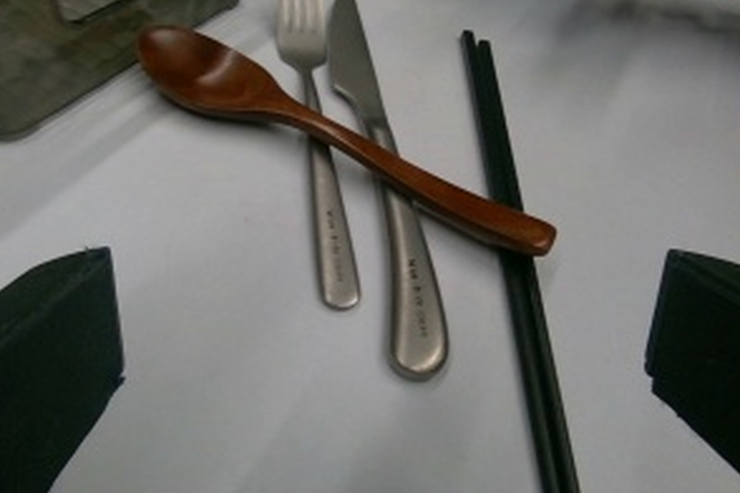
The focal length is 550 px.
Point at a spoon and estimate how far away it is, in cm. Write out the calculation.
Pixel: (330, 129)
Edges: (139, 46), (556, 235)
Size in pixels = √((556 - 139)² + (235 - 46)²) = 458 px
True size ≈ 17.9 cm
Distance from the camera = focal length · true size / size in pixels = 550 · 17.9 / 458 = 21.5 cm
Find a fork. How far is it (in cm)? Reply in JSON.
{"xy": [325, 182], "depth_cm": 20.5}
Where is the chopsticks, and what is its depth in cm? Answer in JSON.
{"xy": [524, 295], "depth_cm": 18.2}
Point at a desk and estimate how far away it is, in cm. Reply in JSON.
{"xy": [217, 431], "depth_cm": 14.4}
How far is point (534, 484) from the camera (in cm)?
14.7
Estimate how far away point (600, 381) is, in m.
0.170
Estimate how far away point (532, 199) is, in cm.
22.0
